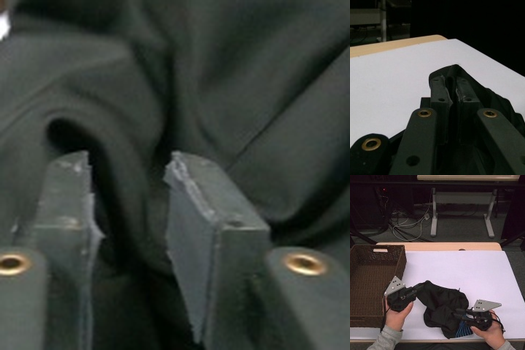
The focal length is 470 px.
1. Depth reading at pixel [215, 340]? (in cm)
7.8cm
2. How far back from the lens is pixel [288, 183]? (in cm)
14.8cm
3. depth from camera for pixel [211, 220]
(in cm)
7.5cm
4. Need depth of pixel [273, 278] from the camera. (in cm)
6.8cm
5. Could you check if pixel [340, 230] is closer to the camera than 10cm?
nope
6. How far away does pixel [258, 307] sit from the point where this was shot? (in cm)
7.2cm
